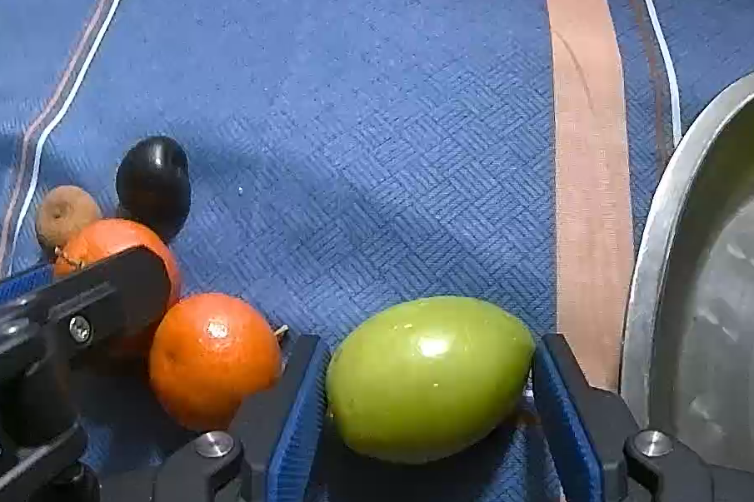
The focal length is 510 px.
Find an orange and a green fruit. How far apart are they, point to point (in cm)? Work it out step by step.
Orange: pixel (213, 349), depth ≈ 11.1 cm
Green fruit: pixel (426, 375), depth ≈ 10.6 cm
Gap in the image plane ≈ 5.1 cm
Depth gap = 11.1 - 10.6 = 0.5 cm
Distance = √(gap in the image plane² + depth gap²) = √(5.1² + 0.5²) = 5.1 cm
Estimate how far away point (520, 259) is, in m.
0.147
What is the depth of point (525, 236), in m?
0.150
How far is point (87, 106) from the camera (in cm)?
17.1
